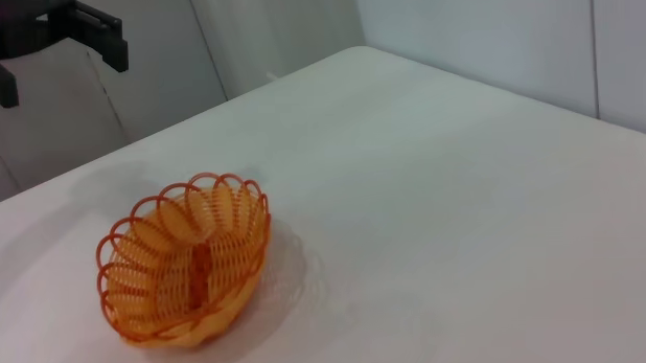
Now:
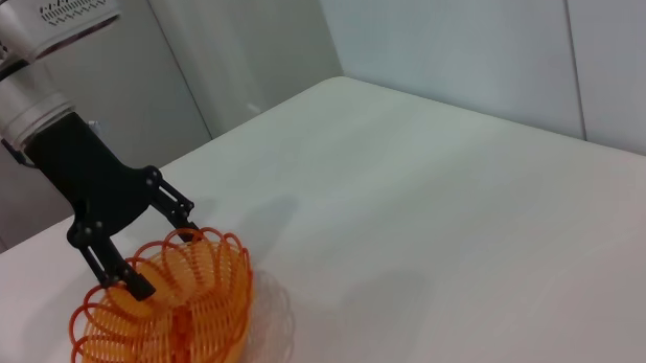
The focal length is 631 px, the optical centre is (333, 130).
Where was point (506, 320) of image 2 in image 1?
[507, 277]
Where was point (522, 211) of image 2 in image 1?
[530, 180]
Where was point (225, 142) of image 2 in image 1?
[246, 100]
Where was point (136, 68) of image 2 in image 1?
[160, 27]
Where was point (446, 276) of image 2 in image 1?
[453, 234]
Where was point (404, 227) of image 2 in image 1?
[415, 188]
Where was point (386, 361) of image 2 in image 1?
[390, 305]
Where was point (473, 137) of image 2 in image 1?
[488, 109]
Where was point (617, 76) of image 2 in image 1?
[635, 56]
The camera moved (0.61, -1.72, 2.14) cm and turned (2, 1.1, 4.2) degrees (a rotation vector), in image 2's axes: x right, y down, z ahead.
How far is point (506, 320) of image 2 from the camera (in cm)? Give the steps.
Match in image 1: (507, 277)
Lens distortion: small
Corrected for the turn = (507, 277) rotated by (-2, -1.1, -4.2) degrees = (507, 287)
Disparity in y = 287 - 320 = -33 px
Pixels from centre = 287 - 130 = 157 px
Depth = (focal length * move down - pixels from centre * move ahead) / disparity = (631 * (-1.72) - 157 * 2.14) / (-33) = (-1085.32 - 335.98) / (-33) = -1421.3 / (-33) = 43.1 cm
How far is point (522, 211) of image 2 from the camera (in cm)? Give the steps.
Match in image 1: (530, 180)
Lens distortion: small
Corrected for the turn = (530, 180) rotated by (-2, -1.1, -4.2) degrees = (521, 188)
Disparity in y = 188 - 211 = -23 px
Pixels from centre = 188 - 130 = 58 px
Depth = (focal length * move down - pixels from centre * move ahead) / disparity = (631 * (-1.72) - 58 * 2.14) / (-23) = (-1085.32 - 124.12) / (-23) = -1209.44 / (-23) = 52.6 cm
